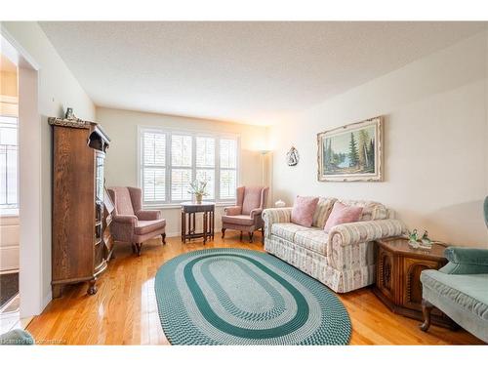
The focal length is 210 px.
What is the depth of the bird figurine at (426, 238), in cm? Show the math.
Opposite edges: (423, 231), (431, 247)
True size ≈ 16.7 cm
Size in the image = √((431 − 423)² + (247 − 231)²) = 18 px
Depth = focal length × true size / size in the image = 210 × 16.7 / 18 = 194.8 cm
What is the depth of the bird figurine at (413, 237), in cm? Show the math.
Opposite edges: (414, 228), (414, 243)
True size ≈ 13.9 cm
Size in the image = 243 − 228 = 15 px
Depth = focal length × true size / size in the image = 210 × 13.9 / 15 = 194.6 cm
